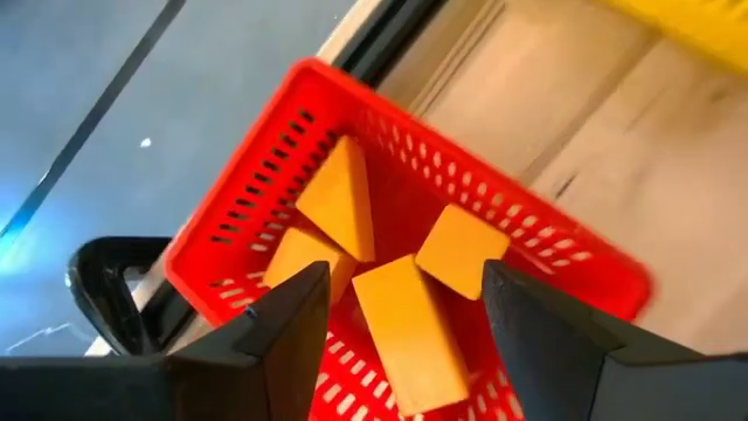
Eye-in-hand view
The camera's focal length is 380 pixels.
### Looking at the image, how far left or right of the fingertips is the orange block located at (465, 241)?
Right 2.5 cm.

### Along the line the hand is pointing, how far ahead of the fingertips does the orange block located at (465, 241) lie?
4.0 cm.

